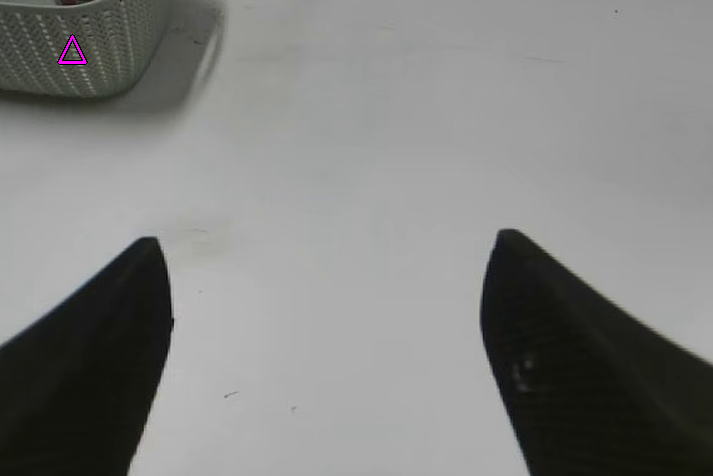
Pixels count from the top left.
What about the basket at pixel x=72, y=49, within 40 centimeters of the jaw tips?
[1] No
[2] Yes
2
